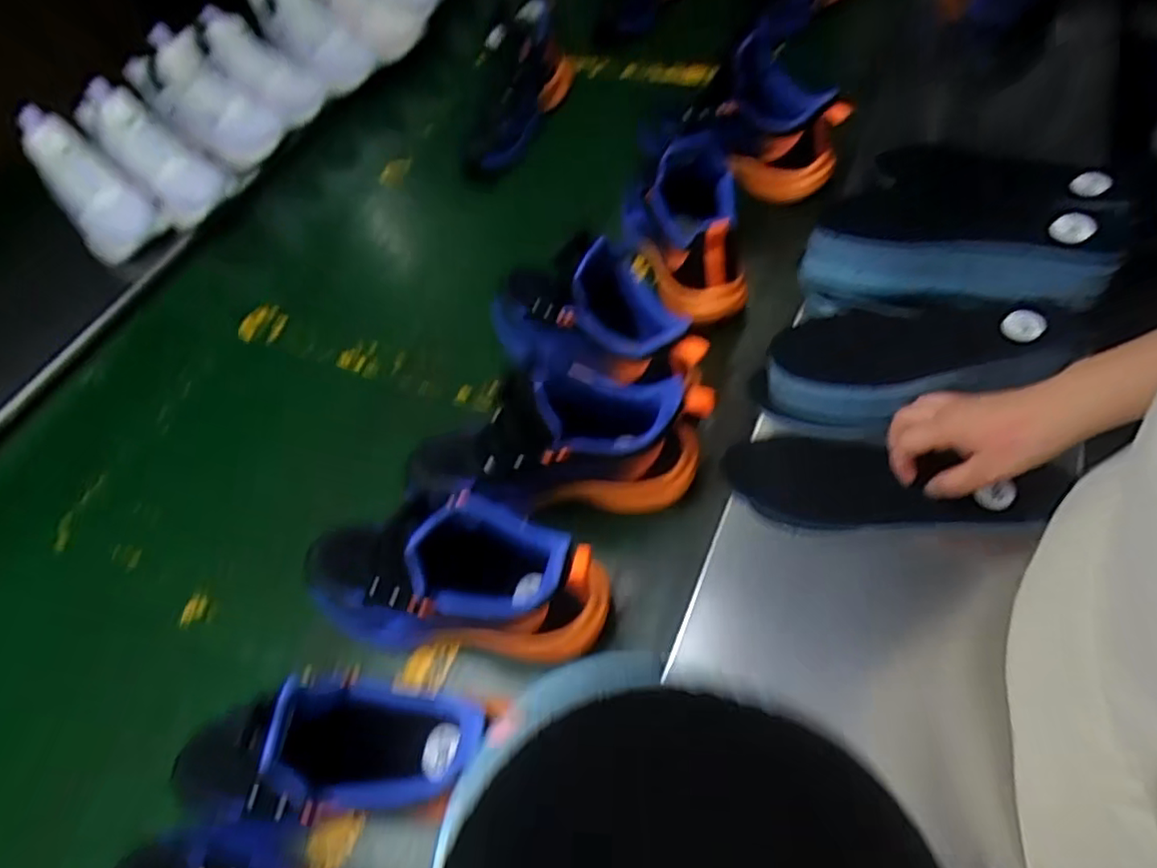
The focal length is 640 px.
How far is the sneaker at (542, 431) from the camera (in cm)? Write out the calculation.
Edge pixels: (413, 452), (700, 464)
Actual span across the view ≈ 23.4 cm
Span in pixels = sqrt((700 - 413)^2 + (464 - 452)^2) = 287 px
Depth = focal length * actual span / span in pixels = 640 * 23.4 / 287 = 52.2 cm
